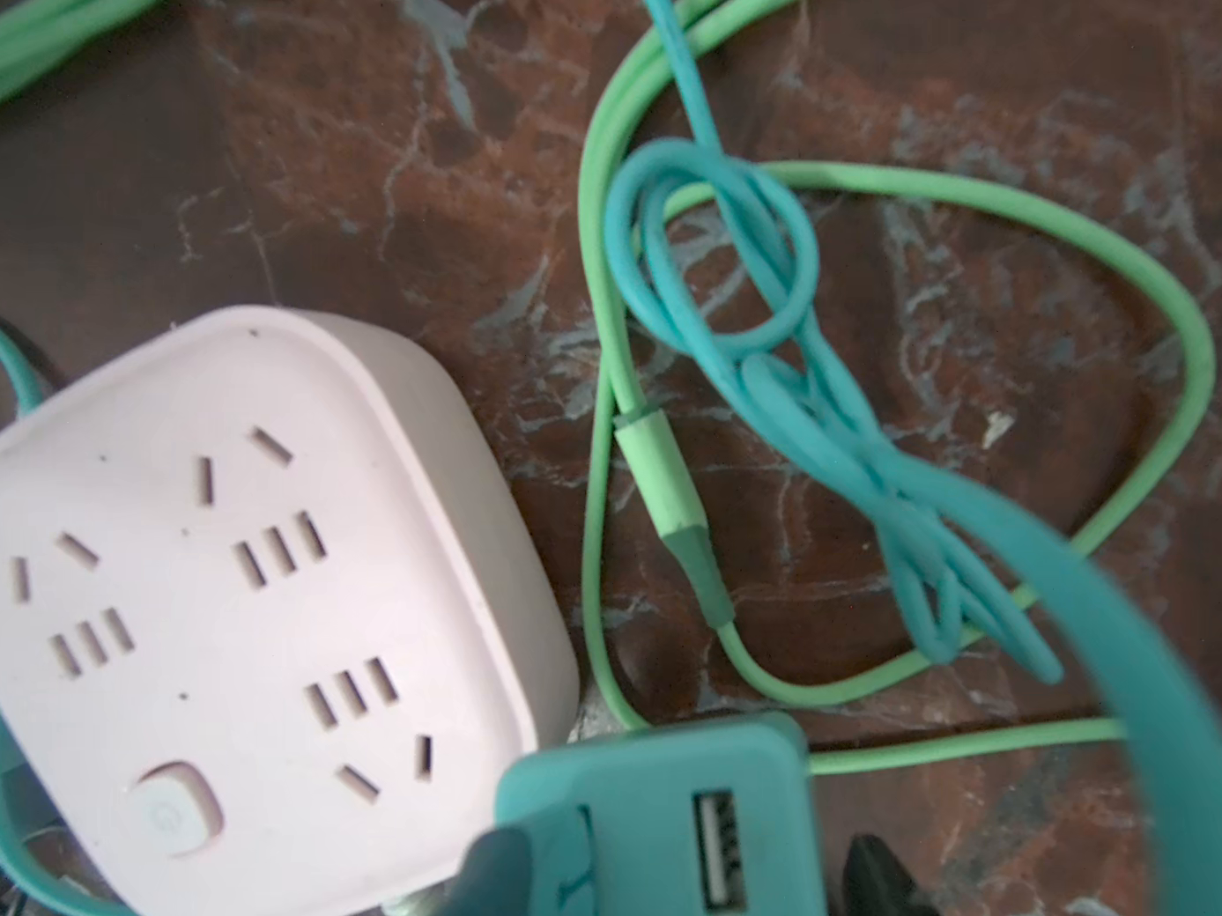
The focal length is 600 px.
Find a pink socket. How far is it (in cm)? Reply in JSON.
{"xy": [244, 621], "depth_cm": 10.1}
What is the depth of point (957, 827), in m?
0.12
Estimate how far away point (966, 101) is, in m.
0.10
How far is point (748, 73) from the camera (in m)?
0.10
